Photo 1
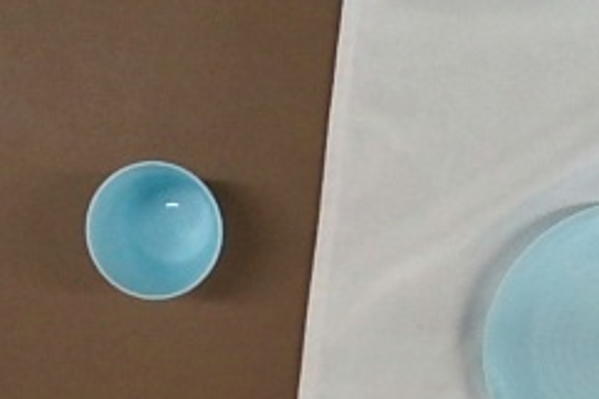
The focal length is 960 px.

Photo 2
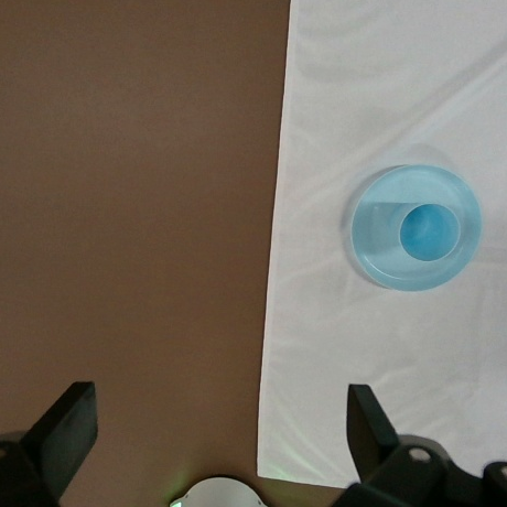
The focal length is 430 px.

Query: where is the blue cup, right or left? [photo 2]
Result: right
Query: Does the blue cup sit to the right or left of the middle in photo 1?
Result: left
